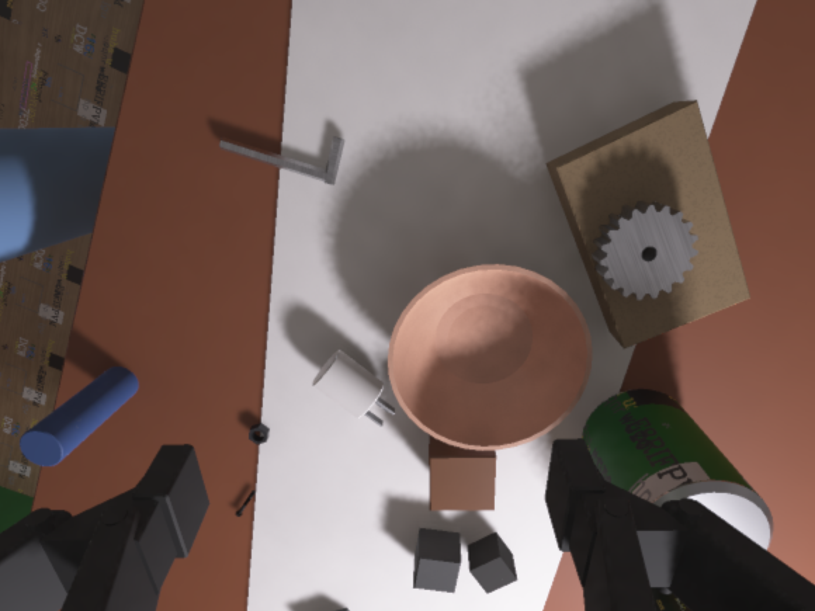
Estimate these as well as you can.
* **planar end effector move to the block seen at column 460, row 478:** 1.6 in right, 6.3 in down.
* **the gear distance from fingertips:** 8.7 in.
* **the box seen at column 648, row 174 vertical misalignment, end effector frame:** 1.0 in up.
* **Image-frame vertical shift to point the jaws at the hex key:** Up.
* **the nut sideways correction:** 4.1 in left.
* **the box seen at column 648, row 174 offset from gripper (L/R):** 5.4 in right.
